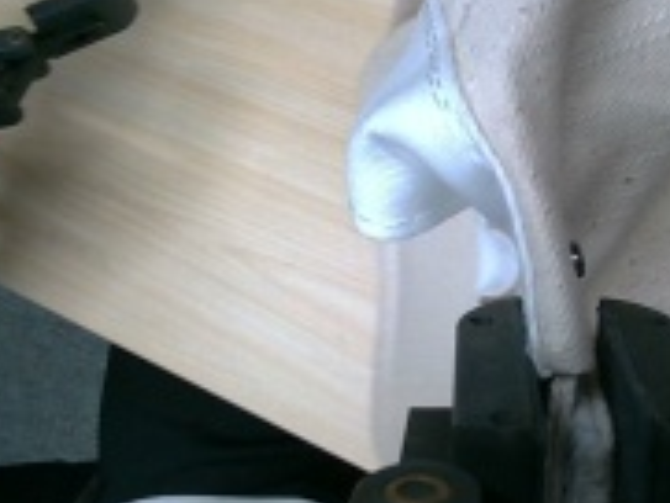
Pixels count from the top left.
depth from camera for point x=75, y=35
A: 33.8 cm
B: 18.2 cm
A
Which is the more faraway one, point x=138, y=475 or point x=642, y=408?
A: point x=642, y=408
B: point x=138, y=475
B
Which has the larger depth value, point x=368, y=305 or point x=612, y=190?
A: point x=368, y=305
B: point x=612, y=190
A
Measure point x=31, y=183 to point x=642, y=408, straight line.
A: 41.2 cm
B: 164.8 cm
C: 329.9 cm
D: 82.4 cm
A
Tell me how far into the scene point x=31, y=183 sits, measured from the camera.
A: 92.0 cm
B: 44.4 cm
B
Camera distance of point x=68, y=271?
A: 63.2 cm
B: 43.5 cm
B
